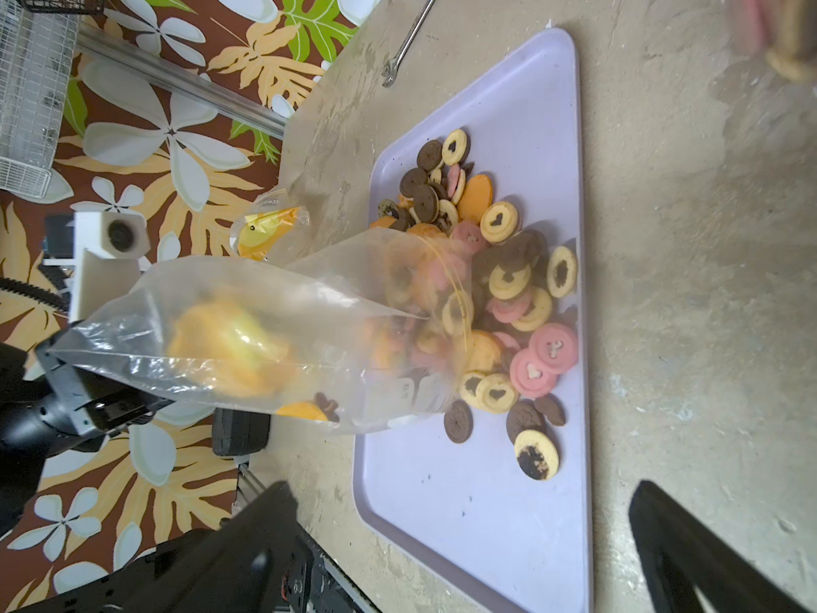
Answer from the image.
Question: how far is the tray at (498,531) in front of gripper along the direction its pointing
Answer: About 90 mm.

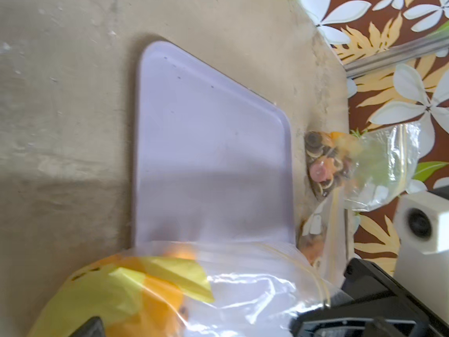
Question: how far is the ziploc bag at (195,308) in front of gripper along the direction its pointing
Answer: About 44 mm.

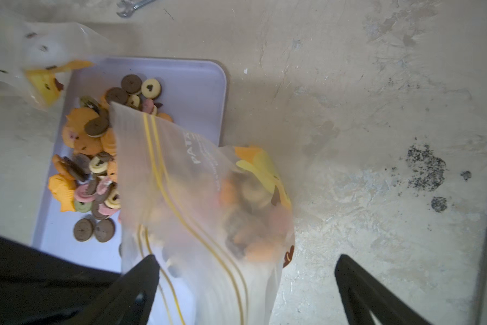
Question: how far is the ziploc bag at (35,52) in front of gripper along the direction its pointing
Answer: About 173 mm.

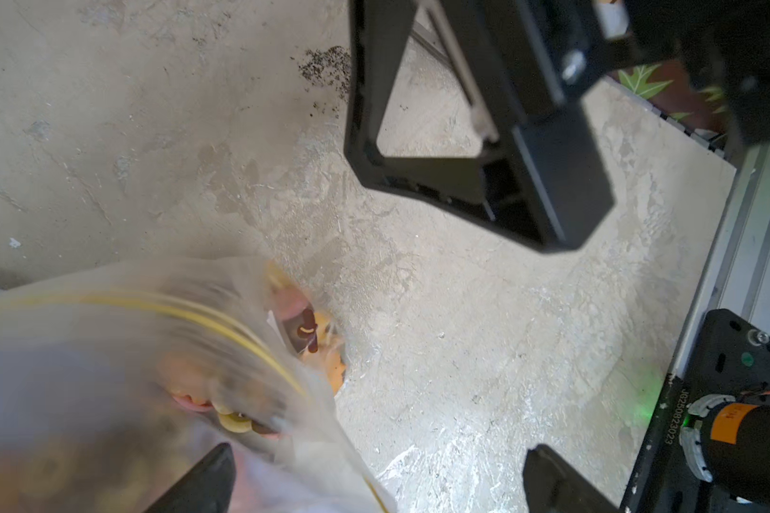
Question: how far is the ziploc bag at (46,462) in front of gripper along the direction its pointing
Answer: About 65 mm.

